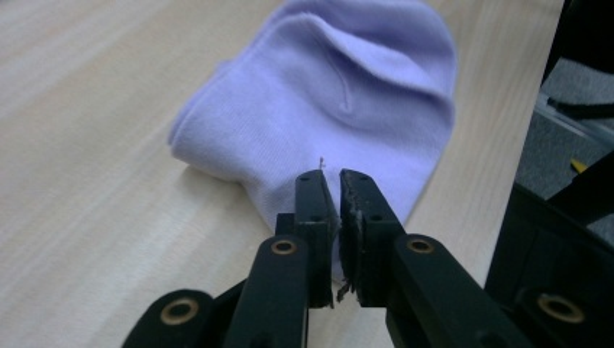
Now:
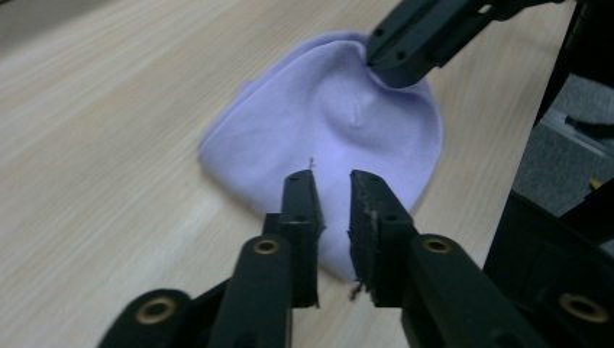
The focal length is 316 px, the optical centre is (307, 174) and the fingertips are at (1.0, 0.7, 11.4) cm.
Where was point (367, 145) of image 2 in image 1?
[362, 130]
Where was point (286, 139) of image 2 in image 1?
[274, 124]
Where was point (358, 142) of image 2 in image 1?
[352, 127]
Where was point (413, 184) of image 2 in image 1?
[415, 177]
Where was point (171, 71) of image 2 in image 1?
[132, 56]
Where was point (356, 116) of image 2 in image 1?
[346, 101]
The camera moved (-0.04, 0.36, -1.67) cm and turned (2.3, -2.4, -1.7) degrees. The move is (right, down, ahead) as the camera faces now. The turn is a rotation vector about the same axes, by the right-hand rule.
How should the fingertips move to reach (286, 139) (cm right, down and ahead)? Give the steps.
Same point in image 1: (274, 124)
Lens distortion: small
Corrected for the turn = (274, 124) rotated by (-2.3, 2.4, 1.7) degrees = (289, 136)
Disparity in x = 289 − 286 = 3 px, too small to triangulate
Depth ≈ 12.6 cm
Right of the camera = (x − centre x) × depth / focal length = (286 − 307) × 12.6 / 316 = -0.8 cm
Down from the camera = (y − centre y) × depth / focal length = (139 − 174) × 12.6 / 316 = -1.4 cm
From the fingertips = (right, down, depth) − fingertips = (-0.8, -1.4, 12.6) − (1.0, 0.7, 11.4) = (-1.8, -2.1, 1.2) cm
Between the fingers? no
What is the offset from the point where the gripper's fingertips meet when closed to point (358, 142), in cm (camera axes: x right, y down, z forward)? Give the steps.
Same point in image 1: (352, 127)
Lens distortion: small
Corrected for the turn = (352, 127) rotated by (-2.3, 2.4, 1.7) degrees = (367, 141)
Disparity in x = 367 − 358 = 9 px, too small to triangulate
Depth ≈ 13.6 cm
Right of the camera = (x − centre x) × depth / focal length = (358 − 307) × 13.6 / 316 = 2.2 cm
Down from the camera = (y − centre y) × depth / focal length = (142 − 174) × 13.6 / 316 = -1.4 cm
From the fingertips = (right, down, depth) − fingertips = (2.2, -1.4, 13.6) − (1.0, 0.7, 11.4) = (1.2, -2.1, 2.2) cm
Between the fingers? no
